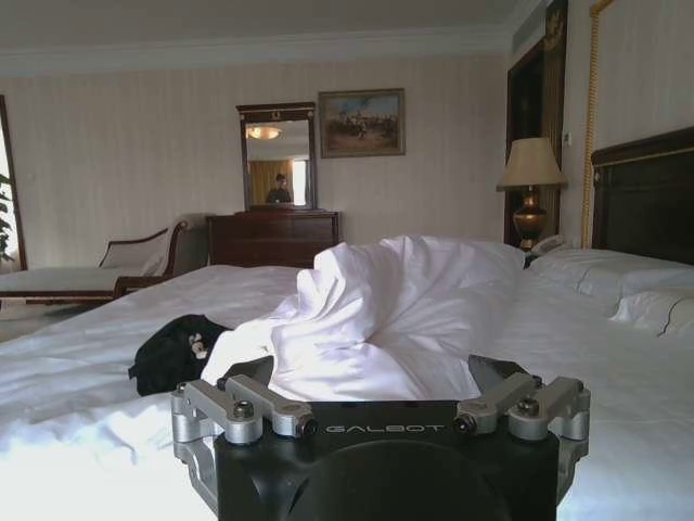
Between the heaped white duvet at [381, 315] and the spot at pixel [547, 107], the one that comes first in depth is the heaped white duvet at [381, 315].
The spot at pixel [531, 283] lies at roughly 1.88 m from the camera.
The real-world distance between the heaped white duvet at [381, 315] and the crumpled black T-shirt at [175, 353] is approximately 0.42 m.
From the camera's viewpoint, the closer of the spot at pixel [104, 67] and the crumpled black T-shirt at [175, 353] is the crumpled black T-shirt at [175, 353].
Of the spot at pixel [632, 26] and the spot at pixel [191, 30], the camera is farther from the spot at pixel [191, 30].
